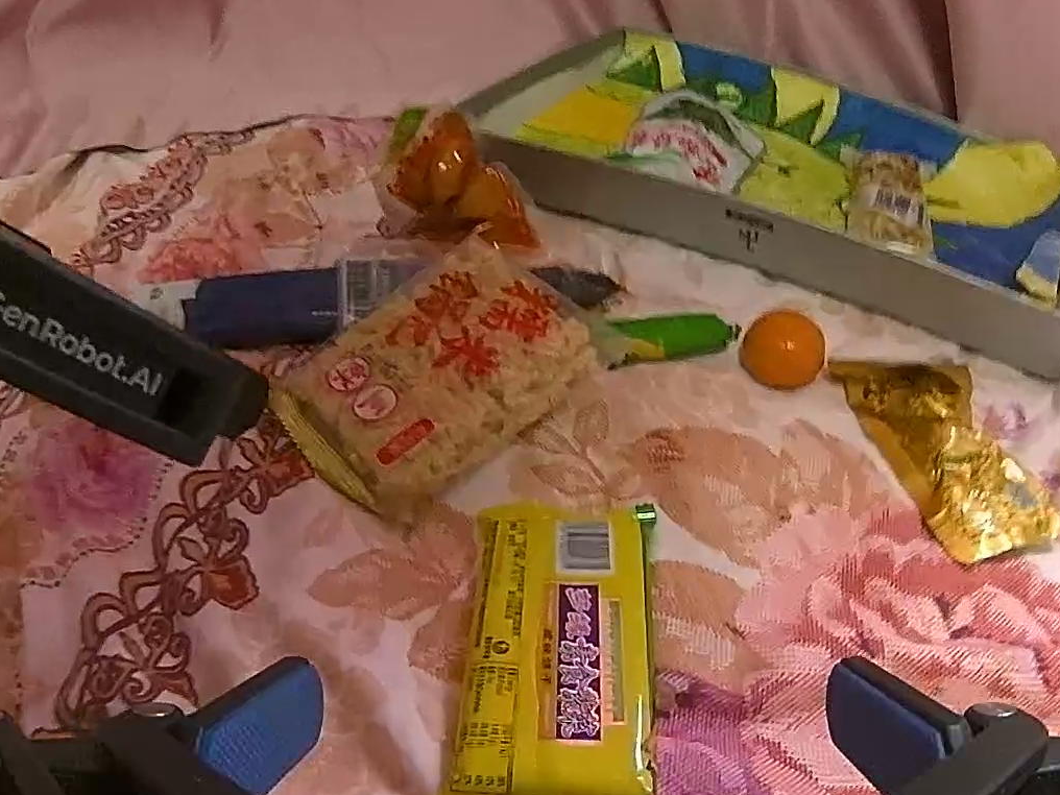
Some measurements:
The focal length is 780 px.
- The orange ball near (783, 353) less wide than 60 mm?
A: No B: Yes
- B
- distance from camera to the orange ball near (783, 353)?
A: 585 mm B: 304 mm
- B
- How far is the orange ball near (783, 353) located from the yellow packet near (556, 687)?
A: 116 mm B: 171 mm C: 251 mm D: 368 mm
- B
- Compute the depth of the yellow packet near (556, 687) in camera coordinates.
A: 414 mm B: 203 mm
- B
